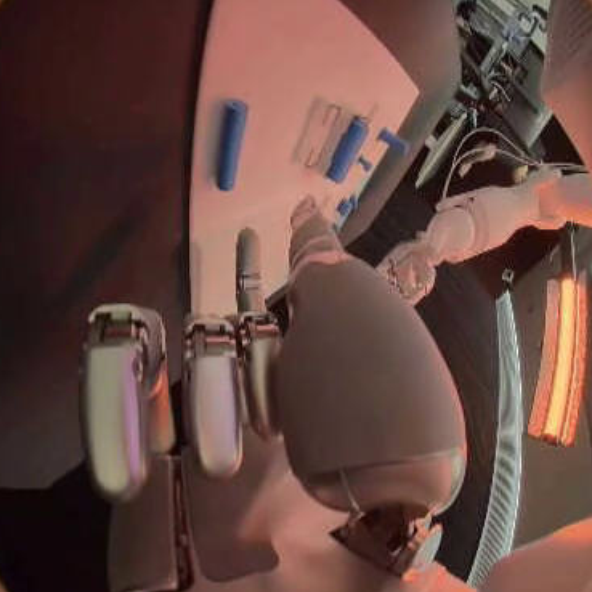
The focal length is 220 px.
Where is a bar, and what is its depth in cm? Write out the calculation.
Pixel: (235, 145)
Opposite edges: (223, 189), (237, 100)
Size in the image = sqrt((237 - 223)^2 + (189 - 100)^2) = 90 px
Real size ≈ 4.8 cm
Depth = focal length * real size / size in the image = 220 * 4.8 / 90 = 11.7 cm
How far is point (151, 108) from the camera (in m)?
0.08
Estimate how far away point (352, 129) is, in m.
0.18
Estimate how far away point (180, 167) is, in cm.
12.1
